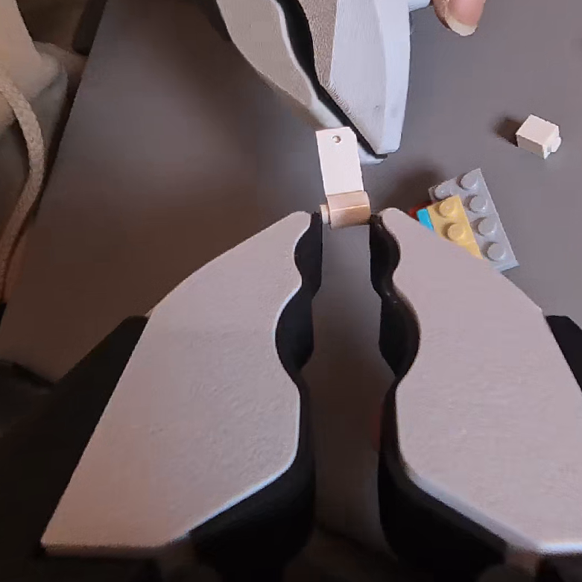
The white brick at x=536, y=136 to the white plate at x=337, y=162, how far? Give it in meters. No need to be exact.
0.07 meters.

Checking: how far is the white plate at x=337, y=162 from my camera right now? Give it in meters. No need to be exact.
0.14 meters.

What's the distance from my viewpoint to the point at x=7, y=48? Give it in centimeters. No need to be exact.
27 centimeters.

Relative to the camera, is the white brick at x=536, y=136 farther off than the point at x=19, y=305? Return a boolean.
False

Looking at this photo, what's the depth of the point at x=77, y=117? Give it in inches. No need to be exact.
11 inches.

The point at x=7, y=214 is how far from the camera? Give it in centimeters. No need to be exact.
28 centimeters.

